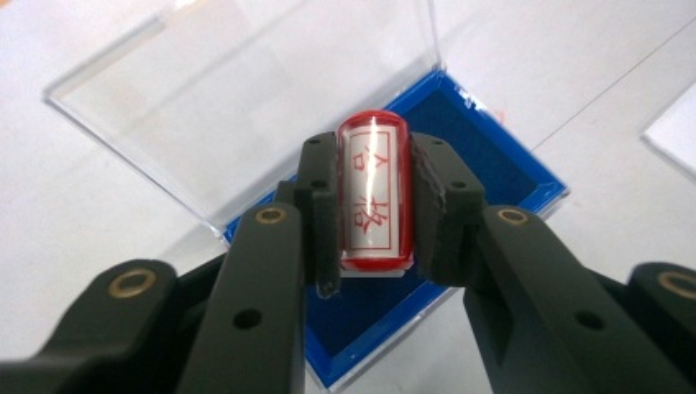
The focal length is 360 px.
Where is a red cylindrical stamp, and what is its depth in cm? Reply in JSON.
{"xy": [373, 133], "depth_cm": 10.6}
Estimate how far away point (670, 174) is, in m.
0.166
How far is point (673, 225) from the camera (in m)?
0.160
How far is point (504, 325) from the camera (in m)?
0.071
